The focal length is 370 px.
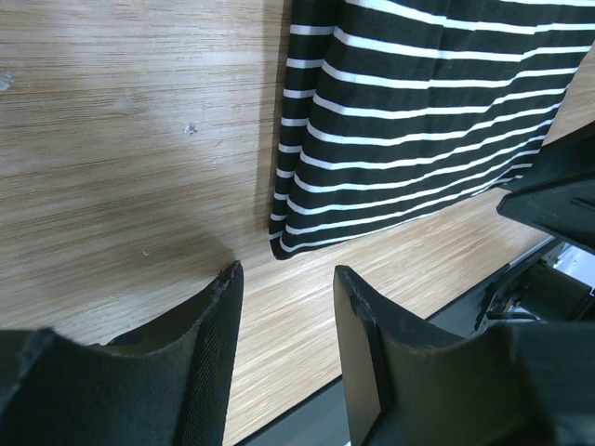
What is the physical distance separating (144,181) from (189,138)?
0.02m

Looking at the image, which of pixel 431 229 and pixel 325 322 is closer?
pixel 325 322

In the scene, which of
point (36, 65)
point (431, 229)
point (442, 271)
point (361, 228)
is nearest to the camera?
point (36, 65)

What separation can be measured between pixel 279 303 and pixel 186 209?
0.08 metres

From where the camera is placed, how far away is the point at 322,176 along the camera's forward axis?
0.14 m

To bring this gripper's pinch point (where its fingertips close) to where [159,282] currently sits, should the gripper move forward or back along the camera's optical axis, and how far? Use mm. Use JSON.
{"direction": "back", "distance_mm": 20}

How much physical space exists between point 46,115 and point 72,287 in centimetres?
5.2

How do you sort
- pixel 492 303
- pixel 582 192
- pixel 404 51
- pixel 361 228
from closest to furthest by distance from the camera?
pixel 404 51 → pixel 361 228 → pixel 582 192 → pixel 492 303

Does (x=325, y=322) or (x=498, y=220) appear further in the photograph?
(x=498, y=220)

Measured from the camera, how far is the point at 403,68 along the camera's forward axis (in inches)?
4.96

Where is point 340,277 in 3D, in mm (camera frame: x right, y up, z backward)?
(14, -18, -125)

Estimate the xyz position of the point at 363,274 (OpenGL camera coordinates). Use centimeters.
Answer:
(3.8, -2.9, -21.6)

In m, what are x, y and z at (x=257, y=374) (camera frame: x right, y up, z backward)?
(-0.022, -0.081, -0.197)

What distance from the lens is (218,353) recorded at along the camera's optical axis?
93 mm

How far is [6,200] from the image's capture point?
9.0 centimetres

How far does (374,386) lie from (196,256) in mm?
83

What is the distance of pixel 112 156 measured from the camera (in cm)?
10.0

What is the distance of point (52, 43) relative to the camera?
0.08 m

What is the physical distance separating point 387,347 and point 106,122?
88 mm

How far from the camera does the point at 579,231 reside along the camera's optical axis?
212 millimetres

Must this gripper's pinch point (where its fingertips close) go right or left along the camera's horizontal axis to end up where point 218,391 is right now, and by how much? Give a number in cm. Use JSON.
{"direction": "left", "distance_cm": 1.7}

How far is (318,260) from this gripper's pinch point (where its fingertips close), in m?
0.04

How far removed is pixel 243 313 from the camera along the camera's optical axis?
166mm

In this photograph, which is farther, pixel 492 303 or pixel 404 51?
pixel 492 303

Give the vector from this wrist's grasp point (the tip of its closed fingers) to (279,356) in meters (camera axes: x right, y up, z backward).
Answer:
(-0.007, -0.054, -0.052)

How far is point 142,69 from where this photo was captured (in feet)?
0.31

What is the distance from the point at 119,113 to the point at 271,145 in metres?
0.05
